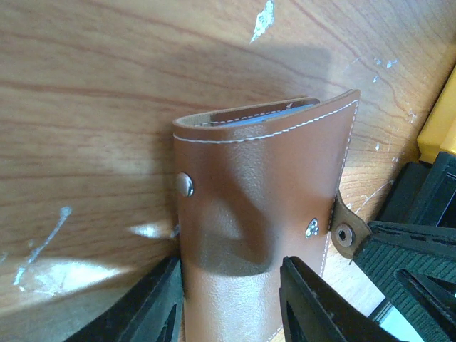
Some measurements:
Seen from the wrist camera, the brown cover at (265, 177) is offset from the fingertips by 0.010 m right.
Seen from the wrist camera, the brown cover at (265, 177) sits off the gripper axis vertically, at 0.038 m up.
The depth at the brown cover at (265, 177) is 0.077 m.
